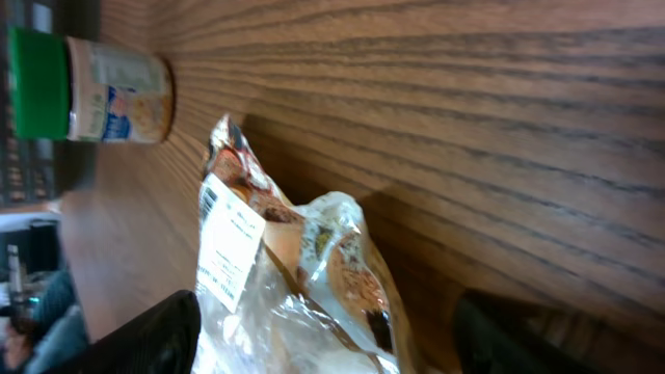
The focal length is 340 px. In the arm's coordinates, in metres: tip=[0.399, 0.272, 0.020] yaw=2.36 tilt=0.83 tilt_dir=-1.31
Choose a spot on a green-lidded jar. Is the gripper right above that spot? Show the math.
Green-lidded jar: pixel (90, 87)
Where the gripper would land: (329, 309)
Offset right in the picture ~ -0.183 m
Offset up in the picture ~ 0.088 m
Picture right, in the arm's axes = (cos(yaw), sin(yaw)) = (cos(2.36), sin(2.36)) = (-0.710, 0.704)
Picture up, in the arm's axes = (-sin(yaw), cos(yaw)) = (-0.704, -0.710)
Move = offset right * picture right + offset up * picture up = -0.183 * (-0.710, 0.704) + 0.088 * (-0.704, -0.710) = (0.068, -0.191) m
New position = tip + move = (0.399, 0.272) + (0.068, -0.191) = (0.467, 0.081) m
Length of the move = sqrt(0.068**2 + (-0.191)**2) = 0.203 m
Lined up (within 0.02 m)? 0.203 >= 0.02, so no
